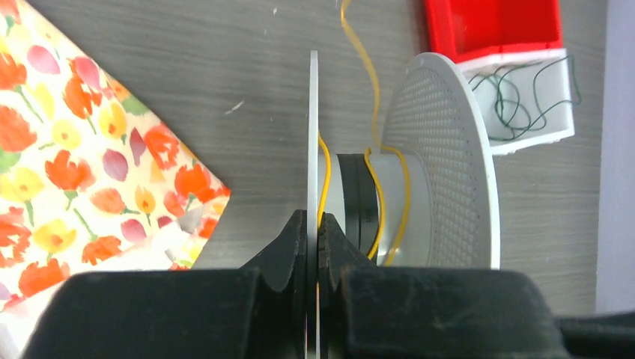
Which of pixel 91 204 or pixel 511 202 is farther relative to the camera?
pixel 511 202

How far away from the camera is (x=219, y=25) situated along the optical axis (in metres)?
0.35

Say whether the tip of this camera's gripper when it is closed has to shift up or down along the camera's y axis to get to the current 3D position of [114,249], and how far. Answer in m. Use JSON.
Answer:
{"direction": "down", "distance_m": 0.045}

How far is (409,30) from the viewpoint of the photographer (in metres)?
0.44

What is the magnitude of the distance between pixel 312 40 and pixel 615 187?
0.63m

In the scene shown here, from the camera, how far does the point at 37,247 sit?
0.904ft

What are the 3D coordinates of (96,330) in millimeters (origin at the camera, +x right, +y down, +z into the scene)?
(-21, 14, 30)

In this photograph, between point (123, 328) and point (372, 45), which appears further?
point (372, 45)

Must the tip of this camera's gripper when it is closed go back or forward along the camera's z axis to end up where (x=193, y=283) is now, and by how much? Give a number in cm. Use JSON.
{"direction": "back", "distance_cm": 11.6}

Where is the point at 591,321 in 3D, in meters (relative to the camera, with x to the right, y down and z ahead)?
(0.107, 0.055, 0.125)

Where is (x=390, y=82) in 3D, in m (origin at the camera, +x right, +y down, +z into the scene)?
(0.097, -0.131, 0.429)

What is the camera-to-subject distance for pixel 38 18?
27.5cm

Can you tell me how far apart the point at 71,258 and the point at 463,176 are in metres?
0.33

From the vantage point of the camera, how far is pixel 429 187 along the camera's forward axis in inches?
6.49

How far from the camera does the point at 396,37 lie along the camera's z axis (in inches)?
17.01

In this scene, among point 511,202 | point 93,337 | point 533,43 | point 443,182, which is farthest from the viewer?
point 511,202

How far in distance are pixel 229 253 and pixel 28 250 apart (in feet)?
0.56

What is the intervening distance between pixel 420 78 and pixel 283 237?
4.83 inches

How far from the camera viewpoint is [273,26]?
370 millimetres

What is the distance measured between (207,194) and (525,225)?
0.50m

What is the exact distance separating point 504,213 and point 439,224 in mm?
434

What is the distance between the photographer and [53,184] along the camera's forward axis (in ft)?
0.93

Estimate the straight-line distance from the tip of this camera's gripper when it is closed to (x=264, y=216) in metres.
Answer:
0.23

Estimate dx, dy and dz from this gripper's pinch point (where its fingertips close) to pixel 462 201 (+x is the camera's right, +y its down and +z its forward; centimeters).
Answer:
(6.2, -1.0, -1.7)

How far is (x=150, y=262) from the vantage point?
316 millimetres

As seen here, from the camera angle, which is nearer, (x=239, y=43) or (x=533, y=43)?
(x=239, y=43)

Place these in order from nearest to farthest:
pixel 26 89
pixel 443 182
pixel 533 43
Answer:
pixel 443 182
pixel 26 89
pixel 533 43
